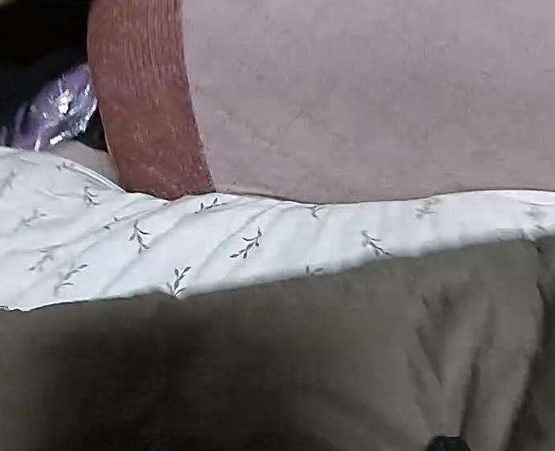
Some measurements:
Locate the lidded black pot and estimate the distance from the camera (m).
I don't see a lidded black pot.
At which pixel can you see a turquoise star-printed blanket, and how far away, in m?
I can't answer that: there isn't a turquoise star-printed blanket in the photo.
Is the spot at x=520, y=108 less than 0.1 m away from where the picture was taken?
no
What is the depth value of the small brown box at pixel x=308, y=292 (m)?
I don't see the small brown box anywhere in the frame.
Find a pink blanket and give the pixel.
x=466, y=83
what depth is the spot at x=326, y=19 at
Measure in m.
about 0.293 m
